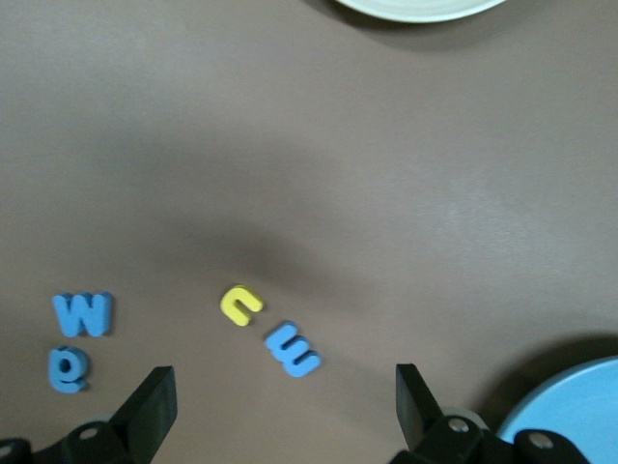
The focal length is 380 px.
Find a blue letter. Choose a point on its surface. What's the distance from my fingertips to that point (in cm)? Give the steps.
Where the fingertips would meet: pixel (286, 369), depth ≈ 16.4 cm
Blue letter: pixel (82, 311), depth ≈ 26.4 cm
Forward = object depth − fingertip depth = 26.4 − 16.4 = 10.0 cm
Right of the fingertips ≈ -15.2 cm
Down from the fingertips ≈ -0.4 cm
Distance = √(forward² + right² + down²) = √(10.0² + (-15.2)² + (-0.4)²) = 18.2 cm
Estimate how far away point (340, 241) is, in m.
0.255
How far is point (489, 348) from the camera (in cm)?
25.8
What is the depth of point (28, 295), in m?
0.273
